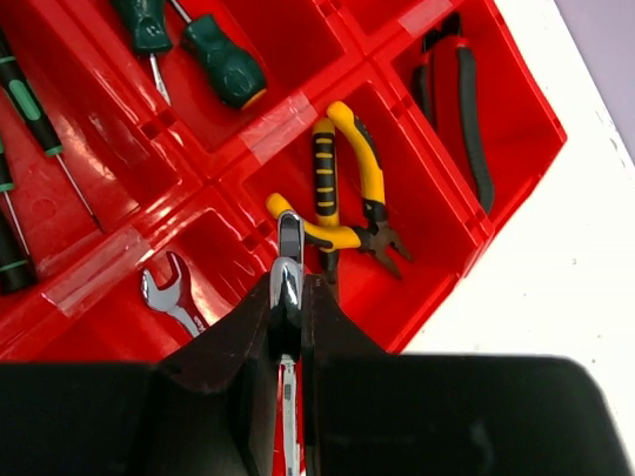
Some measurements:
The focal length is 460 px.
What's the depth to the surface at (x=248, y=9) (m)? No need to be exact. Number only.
0.28
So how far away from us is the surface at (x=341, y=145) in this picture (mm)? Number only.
299
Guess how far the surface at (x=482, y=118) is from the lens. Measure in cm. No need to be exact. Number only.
37
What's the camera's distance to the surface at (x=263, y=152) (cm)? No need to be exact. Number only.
23
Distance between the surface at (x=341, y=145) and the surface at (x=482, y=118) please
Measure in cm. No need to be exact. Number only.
14
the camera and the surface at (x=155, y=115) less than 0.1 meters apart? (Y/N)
N
